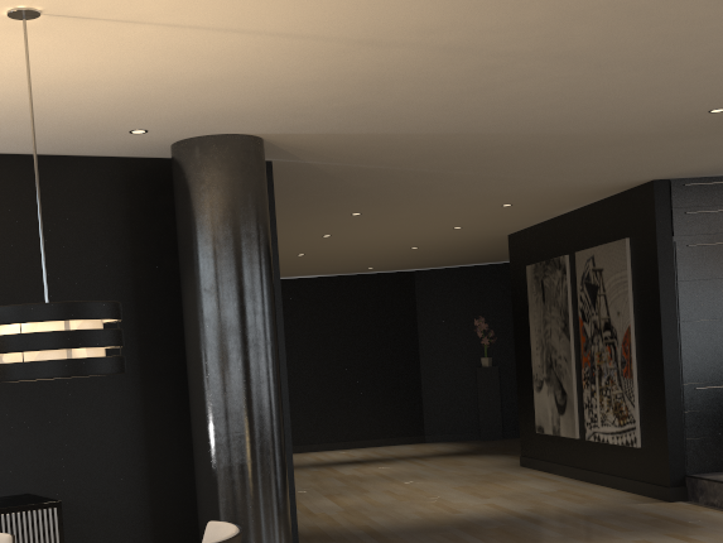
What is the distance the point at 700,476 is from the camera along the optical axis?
31.1ft

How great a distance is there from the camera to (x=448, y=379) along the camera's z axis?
696 inches

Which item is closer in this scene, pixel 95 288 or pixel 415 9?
pixel 415 9

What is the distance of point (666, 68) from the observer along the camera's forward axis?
589 cm

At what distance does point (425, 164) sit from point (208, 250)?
224 cm

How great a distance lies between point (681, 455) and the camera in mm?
9673

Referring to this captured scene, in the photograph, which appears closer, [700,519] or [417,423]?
[700,519]

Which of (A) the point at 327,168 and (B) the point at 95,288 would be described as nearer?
(B) the point at 95,288

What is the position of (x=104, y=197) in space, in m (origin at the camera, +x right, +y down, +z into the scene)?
(-1.55, -0.45, 6.70)

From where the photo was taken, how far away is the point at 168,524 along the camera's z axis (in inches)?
263

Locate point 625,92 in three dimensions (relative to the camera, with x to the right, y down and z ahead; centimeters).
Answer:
(141, -94, 635)

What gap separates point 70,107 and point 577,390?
7342 mm

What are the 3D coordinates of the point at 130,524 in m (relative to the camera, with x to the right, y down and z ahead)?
(-1.40, 1.53, 6.55)

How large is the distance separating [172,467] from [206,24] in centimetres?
322

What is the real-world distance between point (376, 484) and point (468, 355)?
5.66m

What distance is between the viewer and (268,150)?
23.1ft

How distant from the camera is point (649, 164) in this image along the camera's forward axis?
900 centimetres

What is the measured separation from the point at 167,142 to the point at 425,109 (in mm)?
1488

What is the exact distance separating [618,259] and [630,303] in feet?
1.45

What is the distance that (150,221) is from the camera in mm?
6856

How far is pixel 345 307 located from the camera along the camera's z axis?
17.6 meters

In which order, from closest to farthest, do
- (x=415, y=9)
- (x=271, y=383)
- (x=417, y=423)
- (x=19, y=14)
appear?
(x=19, y=14) < (x=415, y=9) < (x=271, y=383) < (x=417, y=423)

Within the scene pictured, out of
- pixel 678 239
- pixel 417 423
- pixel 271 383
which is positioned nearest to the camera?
pixel 271 383
